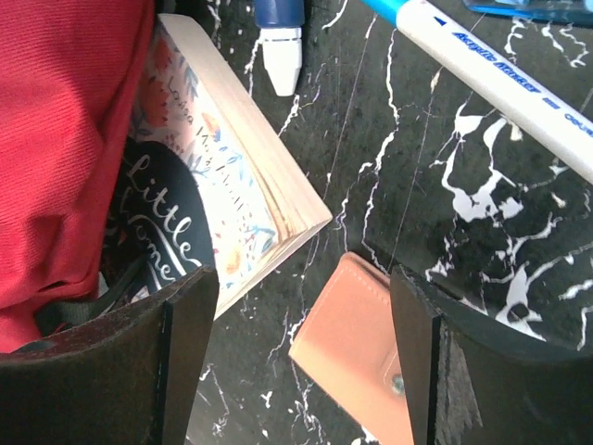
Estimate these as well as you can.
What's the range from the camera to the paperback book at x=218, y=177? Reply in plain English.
Its depth is about 7.6 inches.
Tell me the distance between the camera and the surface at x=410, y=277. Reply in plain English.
It's roughly 4.9 inches from the lens.
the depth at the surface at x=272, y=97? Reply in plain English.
About 7.6 inches.
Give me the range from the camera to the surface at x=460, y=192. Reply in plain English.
Its depth is about 5.9 inches.
